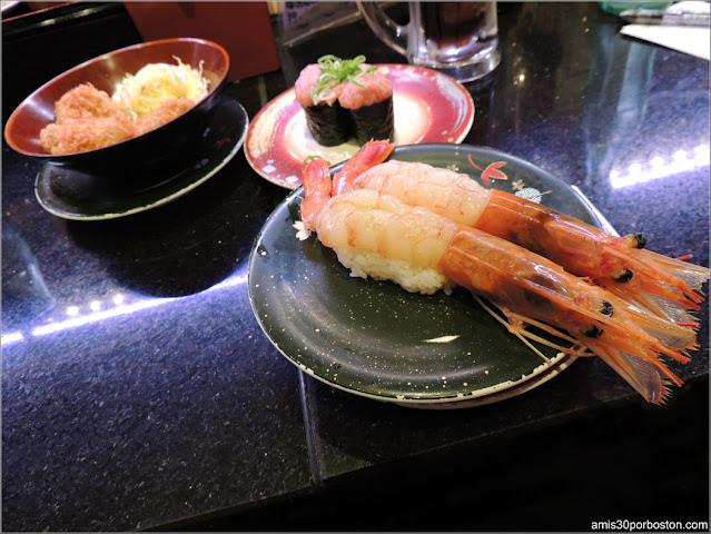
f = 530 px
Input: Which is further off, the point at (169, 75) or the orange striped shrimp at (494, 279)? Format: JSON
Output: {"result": "point at (169, 75)"}
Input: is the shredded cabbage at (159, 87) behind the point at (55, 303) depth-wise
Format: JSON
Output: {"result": true}
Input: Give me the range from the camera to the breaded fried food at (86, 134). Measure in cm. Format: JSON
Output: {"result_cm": 30.1}
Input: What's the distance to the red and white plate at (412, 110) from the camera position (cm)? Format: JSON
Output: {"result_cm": 34.3}
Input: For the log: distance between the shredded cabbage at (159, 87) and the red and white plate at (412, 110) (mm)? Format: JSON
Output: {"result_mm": 165}
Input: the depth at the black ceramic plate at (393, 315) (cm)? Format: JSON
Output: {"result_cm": 22.4}
